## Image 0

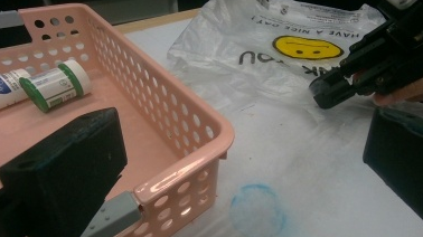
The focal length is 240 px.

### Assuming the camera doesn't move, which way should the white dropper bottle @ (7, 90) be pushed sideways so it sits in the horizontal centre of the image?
right

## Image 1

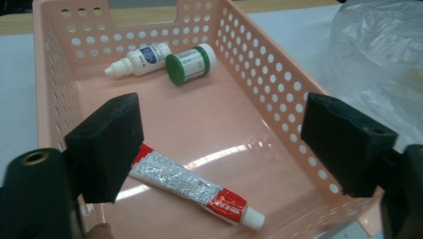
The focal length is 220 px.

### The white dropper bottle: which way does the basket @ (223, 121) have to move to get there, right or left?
left

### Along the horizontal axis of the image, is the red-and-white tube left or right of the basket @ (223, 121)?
left

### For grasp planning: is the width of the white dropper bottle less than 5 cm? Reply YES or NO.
YES.

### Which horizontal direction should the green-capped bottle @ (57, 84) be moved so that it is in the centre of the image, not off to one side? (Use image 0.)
right

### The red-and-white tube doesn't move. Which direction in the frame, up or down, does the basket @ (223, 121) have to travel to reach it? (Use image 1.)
down

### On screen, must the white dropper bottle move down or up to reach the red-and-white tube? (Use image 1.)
down

